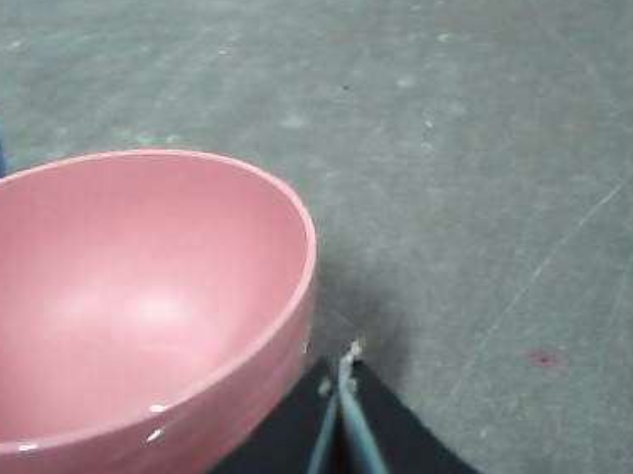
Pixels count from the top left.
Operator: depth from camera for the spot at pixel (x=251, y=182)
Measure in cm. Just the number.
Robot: 28.1
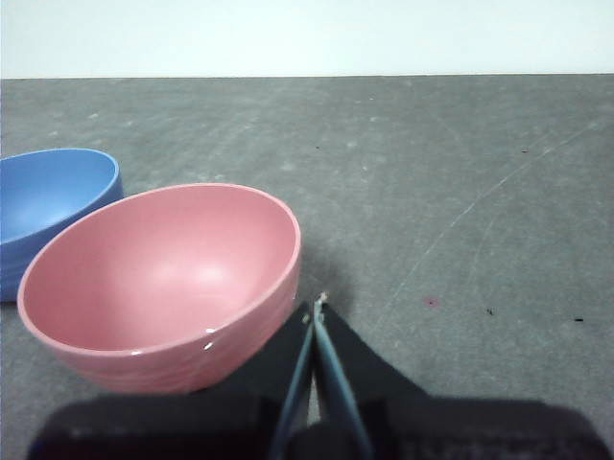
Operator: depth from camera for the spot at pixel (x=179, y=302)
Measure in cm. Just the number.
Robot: 29.4
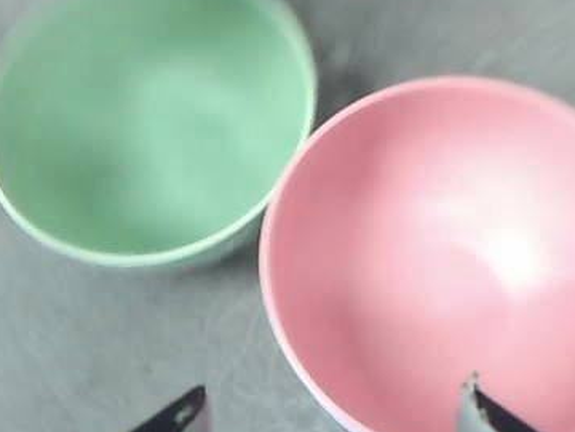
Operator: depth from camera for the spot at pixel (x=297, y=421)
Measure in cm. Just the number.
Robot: 33.6
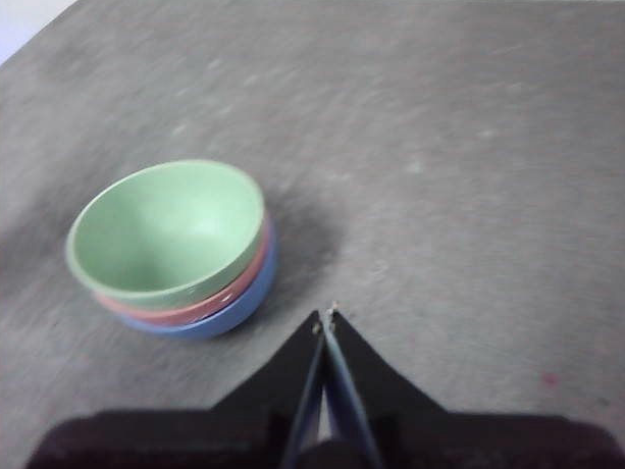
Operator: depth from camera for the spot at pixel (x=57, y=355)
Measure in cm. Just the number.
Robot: 44.7
